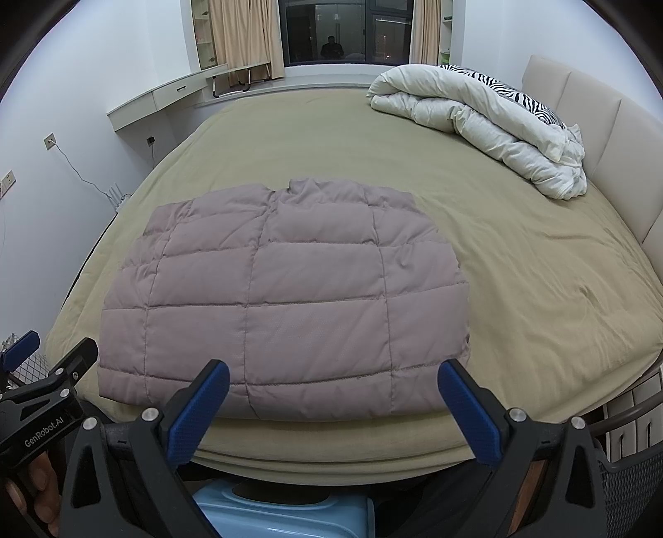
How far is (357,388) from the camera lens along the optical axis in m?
0.219

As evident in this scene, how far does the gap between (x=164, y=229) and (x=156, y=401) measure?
250 mm

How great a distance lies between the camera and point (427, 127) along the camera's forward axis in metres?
0.802

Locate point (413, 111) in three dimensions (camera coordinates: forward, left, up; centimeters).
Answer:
(79.4, -31.5, 69.2)

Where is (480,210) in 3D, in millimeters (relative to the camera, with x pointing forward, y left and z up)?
(466, -315, 167)

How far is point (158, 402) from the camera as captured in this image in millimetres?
199

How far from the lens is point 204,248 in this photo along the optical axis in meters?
0.277

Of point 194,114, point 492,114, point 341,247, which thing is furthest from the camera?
point 194,114

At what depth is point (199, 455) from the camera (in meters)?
0.230

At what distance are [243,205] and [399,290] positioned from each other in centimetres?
24.2

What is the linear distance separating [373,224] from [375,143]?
51.1cm

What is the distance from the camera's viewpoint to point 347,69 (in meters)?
2.180

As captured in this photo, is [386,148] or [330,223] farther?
[386,148]

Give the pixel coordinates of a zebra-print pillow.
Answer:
[521,98]

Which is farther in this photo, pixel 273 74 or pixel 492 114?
pixel 273 74

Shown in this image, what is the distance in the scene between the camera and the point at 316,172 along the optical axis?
0.552m

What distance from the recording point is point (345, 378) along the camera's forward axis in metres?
0.220

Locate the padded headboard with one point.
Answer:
[613,137]

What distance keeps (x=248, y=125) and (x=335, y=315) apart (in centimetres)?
95.9
